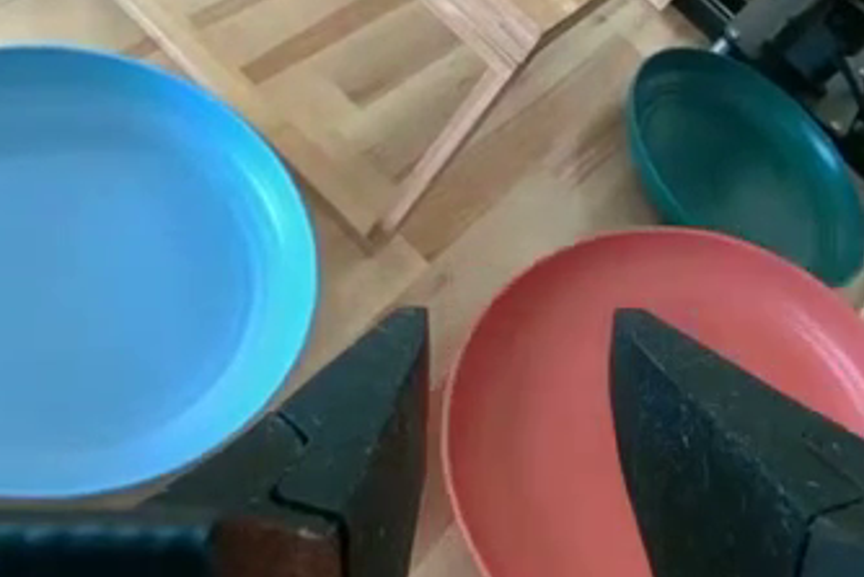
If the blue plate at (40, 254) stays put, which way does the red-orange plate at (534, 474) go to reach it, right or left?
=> left
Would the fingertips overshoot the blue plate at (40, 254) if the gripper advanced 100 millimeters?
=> no
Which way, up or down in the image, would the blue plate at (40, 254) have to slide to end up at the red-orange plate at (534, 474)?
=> down
